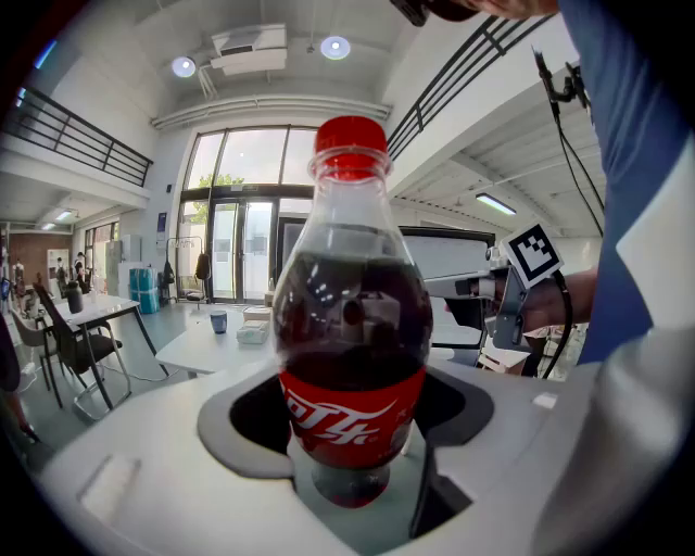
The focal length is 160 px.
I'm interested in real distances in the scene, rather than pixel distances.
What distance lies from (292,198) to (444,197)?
330.5cm

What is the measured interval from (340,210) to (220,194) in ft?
14.84

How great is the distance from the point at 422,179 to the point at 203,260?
15.530 ft

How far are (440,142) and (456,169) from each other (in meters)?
0.72

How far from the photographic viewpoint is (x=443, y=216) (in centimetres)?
359.3

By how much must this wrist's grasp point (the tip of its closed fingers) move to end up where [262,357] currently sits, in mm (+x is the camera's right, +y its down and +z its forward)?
(-304, 226, 382)

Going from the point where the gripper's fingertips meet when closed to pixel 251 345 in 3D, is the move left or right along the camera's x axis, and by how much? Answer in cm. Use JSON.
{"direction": "left", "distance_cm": 39.0}

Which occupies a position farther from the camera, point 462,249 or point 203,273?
point 203,273

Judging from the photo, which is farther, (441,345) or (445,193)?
(445,193)

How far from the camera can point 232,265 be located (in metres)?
3.32

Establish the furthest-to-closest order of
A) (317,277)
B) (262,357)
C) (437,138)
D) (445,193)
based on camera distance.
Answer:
(445,193) > (437,138) > (262,357) > (317,277)

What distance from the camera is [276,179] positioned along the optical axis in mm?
3271

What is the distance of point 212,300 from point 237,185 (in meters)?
2.79

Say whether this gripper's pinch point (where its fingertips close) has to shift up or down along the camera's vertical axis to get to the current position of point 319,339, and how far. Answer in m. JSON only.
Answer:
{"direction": "up", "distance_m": 0.031}

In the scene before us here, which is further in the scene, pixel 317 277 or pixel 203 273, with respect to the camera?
pixel 203 273

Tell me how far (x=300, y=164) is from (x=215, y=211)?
228.9 cm

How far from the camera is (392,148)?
280.1cm

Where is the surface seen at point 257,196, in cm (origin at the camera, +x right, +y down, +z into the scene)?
(-204.0, -182.4, 320.7)

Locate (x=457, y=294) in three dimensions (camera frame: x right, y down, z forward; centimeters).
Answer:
(13.7, 2.3, 18.3)

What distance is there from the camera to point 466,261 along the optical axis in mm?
534

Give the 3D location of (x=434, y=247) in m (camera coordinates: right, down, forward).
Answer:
(0.320, -0.110, 0.561)

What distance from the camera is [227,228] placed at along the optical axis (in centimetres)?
320.4

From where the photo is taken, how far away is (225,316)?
2.060 feet

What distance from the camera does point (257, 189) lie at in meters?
3.18

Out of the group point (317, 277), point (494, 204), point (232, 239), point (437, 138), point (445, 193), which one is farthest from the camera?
point (232, 239)

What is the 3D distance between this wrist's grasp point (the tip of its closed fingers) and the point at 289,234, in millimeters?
517

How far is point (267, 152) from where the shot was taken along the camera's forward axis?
10.247 ft
